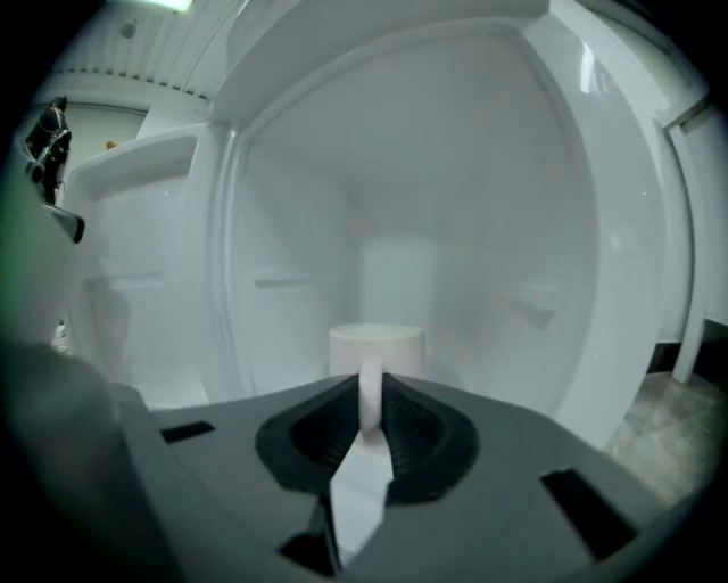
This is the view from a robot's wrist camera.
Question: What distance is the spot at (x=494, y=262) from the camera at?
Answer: 11.8 in

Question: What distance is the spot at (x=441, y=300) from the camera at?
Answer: 13.2 in

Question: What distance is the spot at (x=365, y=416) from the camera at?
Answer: 3.8 in

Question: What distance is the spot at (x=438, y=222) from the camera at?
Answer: 12.8 in

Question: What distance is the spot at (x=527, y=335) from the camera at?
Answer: 11.1 in

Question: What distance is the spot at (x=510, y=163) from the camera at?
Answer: 10.0 in

